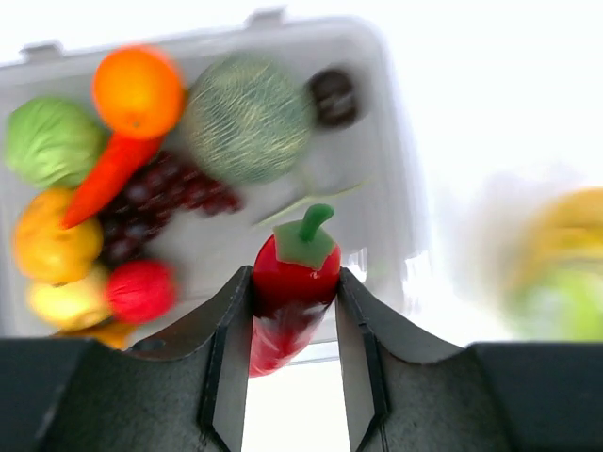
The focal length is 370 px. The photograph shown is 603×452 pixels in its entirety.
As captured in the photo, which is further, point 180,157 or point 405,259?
point 405,259

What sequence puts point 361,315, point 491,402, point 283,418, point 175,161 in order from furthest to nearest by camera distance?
1. point 283,418
2. point 175,161
3. point 361,315
4. point 491,402

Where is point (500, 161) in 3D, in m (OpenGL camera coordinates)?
(0.233, 0.080, -0.429)

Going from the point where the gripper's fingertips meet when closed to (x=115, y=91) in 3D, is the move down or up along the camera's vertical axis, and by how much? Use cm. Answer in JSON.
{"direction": "up", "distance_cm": 13.3}

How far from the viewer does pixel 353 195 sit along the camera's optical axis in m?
0.43

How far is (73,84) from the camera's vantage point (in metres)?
0.41

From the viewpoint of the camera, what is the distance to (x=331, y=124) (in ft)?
1.25

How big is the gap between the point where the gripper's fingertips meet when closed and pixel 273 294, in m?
0.03

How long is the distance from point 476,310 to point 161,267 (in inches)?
13.85

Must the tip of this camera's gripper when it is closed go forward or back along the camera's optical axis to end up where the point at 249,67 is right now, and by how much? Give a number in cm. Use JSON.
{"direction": "forward", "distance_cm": 17.9}

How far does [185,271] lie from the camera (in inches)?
16.13

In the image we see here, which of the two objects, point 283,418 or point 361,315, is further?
point 283,418

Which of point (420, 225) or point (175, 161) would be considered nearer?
point (175, 161)

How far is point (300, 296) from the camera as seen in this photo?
12.5 cm

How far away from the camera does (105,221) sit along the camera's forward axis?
362mm

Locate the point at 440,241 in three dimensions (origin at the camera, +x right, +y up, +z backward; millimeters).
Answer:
(159, -14, -425)

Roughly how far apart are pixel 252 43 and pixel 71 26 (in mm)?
211

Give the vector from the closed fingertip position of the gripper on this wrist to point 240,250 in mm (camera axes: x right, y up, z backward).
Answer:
(-69, -4, -272)

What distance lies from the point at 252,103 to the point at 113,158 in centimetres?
13.6

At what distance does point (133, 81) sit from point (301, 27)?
8.43 inches

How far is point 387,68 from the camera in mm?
435

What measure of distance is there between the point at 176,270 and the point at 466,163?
13.97 inches

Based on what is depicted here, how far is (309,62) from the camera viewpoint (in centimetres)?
42.1

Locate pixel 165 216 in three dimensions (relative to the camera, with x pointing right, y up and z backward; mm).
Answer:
(-142, 14, -377)

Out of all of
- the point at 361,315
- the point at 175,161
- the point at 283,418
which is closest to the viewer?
the point at 361,315

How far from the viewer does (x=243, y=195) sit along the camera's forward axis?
16.66 inches

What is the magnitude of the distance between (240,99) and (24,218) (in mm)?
220
